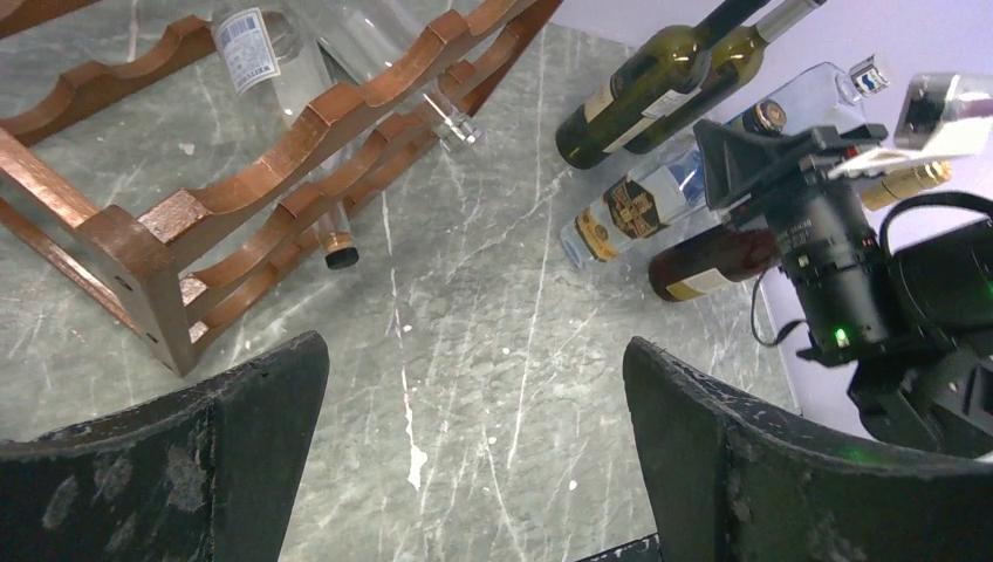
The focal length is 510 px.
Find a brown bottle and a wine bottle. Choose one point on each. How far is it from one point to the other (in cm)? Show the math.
Brown bottle: at (725, 254), depth ~ 58.4 cm
Wine bottle: at (652, 82), depth ~ 53.6 cm
Gap in the image plane ~ 20.6 cm
Depth gap = 58.4 - 53.6 = 4.8 cm
Straight-line distance = sqrt(gap in the image plane**2 + depth gap**2) = sqrt(20.6**2 + 4.8**2) = 21.2 cm
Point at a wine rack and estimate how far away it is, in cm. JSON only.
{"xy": [177, 307], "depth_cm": 23.8}
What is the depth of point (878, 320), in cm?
31.0
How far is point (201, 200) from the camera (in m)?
0.208
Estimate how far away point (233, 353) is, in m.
0.425
